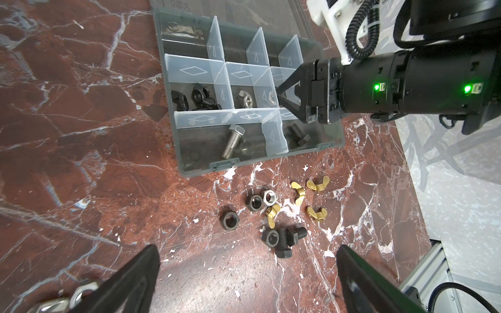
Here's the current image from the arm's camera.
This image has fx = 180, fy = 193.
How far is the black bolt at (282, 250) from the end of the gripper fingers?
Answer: about 0.202 m
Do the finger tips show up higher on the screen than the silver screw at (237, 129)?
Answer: no
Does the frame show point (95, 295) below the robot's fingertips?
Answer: yes
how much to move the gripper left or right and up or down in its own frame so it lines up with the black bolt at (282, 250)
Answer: right 0.053 m, down 0.154 m
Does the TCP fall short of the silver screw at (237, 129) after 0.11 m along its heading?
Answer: yes
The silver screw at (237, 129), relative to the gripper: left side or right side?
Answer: left
